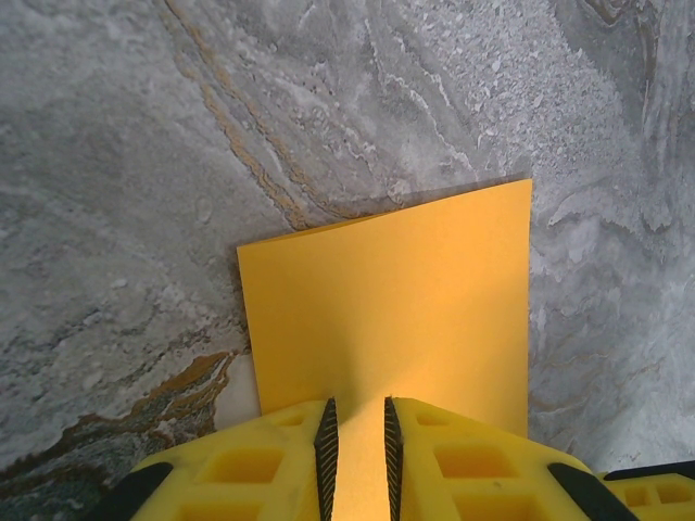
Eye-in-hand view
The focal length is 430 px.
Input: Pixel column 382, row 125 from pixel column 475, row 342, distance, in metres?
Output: ~0.068 m
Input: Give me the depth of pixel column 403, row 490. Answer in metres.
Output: Its depth is about 0.067 m.
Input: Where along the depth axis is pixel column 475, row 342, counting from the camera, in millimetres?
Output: Somewhere near 124 mm.
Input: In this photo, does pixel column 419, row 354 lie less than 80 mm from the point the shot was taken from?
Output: No.
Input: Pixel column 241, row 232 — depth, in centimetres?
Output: Roughly 7.7 cm from the viewpoint.
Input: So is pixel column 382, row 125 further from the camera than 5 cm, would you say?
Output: Yes.
